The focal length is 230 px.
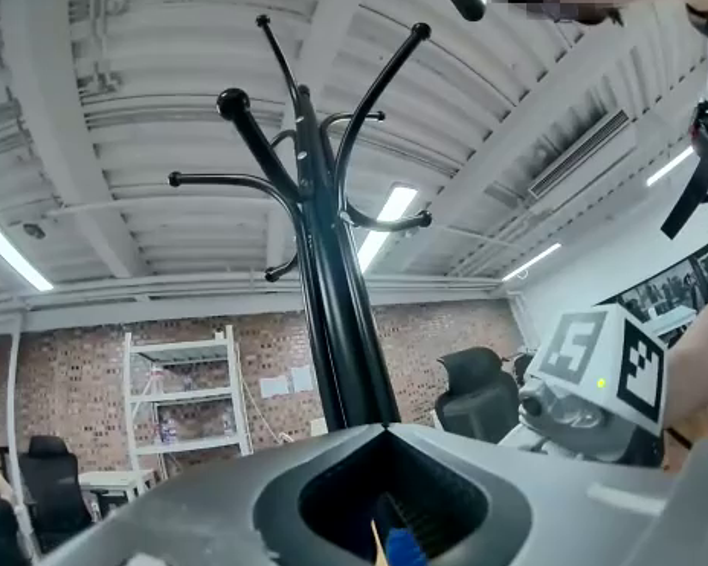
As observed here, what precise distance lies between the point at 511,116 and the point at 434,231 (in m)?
1.44

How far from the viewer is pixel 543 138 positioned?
1779 millimetres

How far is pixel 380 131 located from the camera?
170.8 cm

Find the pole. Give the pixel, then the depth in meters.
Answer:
(339, 322), 0.162 meters

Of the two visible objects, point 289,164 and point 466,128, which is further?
point 466,128

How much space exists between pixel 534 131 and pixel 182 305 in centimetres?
396.6

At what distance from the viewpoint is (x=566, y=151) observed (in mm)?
1766

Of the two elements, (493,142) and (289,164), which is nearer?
(289,164)

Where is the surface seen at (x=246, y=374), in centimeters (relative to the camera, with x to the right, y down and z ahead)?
(-123.2, 100.1, 236.7)

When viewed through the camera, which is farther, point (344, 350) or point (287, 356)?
point (287, 356)

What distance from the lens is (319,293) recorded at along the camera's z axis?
0.542 feet

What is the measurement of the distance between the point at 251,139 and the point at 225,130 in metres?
1.84

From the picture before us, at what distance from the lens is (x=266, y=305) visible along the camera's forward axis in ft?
9.29

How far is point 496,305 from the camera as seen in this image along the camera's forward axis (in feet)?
15.02

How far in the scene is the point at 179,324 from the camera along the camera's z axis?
2.38m

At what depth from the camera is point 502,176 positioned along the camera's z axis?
89.10 inches

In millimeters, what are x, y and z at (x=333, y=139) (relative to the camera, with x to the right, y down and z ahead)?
(-181, -1144, 1713)

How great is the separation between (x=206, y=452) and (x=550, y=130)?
15.983 feet
